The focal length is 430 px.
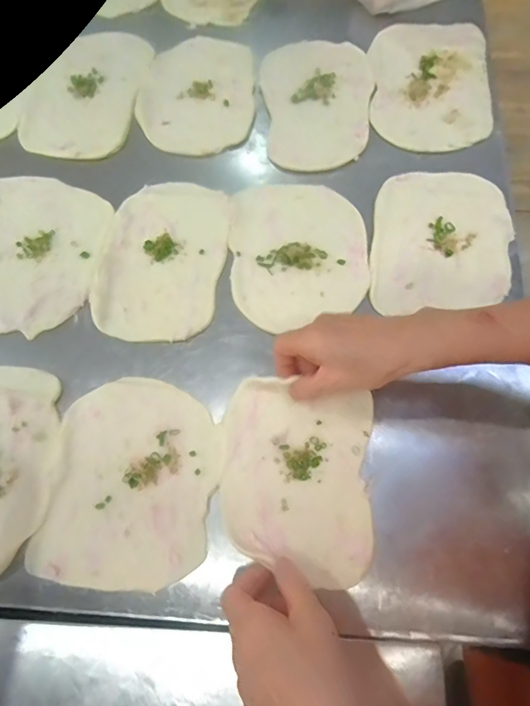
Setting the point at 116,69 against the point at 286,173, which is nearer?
the point at 286,173

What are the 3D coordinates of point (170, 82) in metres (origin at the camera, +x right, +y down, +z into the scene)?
(-0.111, -0.320, 0.515)

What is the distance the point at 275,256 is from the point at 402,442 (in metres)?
0.209

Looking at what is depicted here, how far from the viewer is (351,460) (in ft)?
1.169

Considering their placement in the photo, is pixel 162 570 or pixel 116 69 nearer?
pixel 162 570

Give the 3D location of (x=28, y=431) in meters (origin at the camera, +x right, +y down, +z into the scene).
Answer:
(-0.207, 0.068, 0.380)

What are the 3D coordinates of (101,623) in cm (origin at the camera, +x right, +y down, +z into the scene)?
(-12.7, 21.0, 33.7)

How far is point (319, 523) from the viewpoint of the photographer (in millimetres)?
342

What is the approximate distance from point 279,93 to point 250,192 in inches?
5.87

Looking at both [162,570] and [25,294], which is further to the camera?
[25,294]

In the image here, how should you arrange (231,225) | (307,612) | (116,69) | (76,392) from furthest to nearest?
(116,69)
(231,225)
(76,392)
(307,612)

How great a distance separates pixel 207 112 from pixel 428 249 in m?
0.290

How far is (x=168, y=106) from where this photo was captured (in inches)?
19.84

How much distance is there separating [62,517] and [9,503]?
0.047m

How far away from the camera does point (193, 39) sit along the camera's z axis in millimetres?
532

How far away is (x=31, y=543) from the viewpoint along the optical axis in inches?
13.85

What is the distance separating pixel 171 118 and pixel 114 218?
145 mm

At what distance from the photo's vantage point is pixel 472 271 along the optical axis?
0.418 metres

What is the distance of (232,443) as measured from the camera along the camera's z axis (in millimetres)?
368

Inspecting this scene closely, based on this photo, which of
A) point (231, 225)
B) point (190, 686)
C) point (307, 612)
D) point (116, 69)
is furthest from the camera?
point (116, 69)

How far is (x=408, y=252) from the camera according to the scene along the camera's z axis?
0.426 m

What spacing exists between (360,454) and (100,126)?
0.459m

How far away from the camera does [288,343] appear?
0.345 meters
